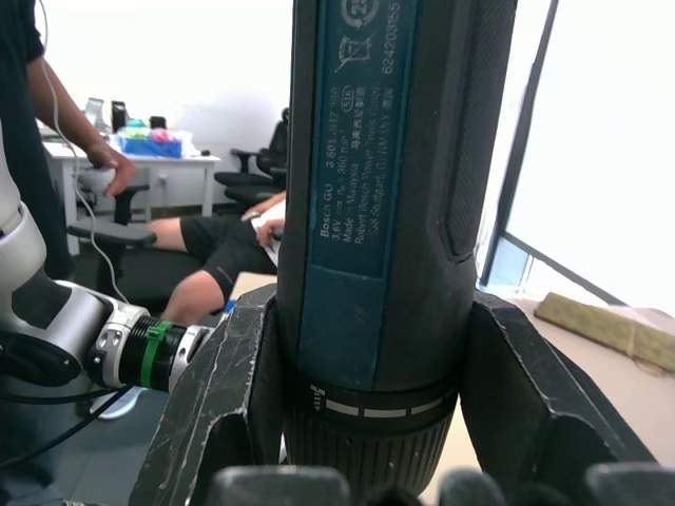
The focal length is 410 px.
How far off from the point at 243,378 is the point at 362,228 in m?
0.029

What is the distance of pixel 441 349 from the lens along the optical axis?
0.073 metres

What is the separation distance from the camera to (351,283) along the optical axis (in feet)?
0.220

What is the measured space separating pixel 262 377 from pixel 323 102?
0.043m

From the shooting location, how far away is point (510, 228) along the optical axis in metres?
1.550

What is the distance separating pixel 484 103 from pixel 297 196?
3.2cm

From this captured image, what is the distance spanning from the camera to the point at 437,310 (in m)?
0.069

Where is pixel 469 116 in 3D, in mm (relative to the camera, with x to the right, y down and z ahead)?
(20, -20, 61)

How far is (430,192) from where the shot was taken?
62mm

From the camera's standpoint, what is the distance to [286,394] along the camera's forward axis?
0.083 metres

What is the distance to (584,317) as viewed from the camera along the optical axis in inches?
25.93

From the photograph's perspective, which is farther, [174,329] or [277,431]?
[174,329]

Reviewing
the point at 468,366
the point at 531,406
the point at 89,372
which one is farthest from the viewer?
the point at 89,372

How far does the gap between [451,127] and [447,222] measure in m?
0.014

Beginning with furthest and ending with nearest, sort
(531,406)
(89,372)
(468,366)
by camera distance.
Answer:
(89,372) > (468,366) > (531,406)

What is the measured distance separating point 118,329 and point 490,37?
351 millimetres

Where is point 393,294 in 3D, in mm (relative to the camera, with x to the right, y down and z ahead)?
(9, 7, 66)

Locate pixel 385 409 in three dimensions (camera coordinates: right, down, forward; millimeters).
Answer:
(9, 28, 74)

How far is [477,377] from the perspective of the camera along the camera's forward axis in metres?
0.077

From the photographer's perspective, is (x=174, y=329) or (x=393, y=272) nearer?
(x=393, y=272)

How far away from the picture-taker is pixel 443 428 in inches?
3.30
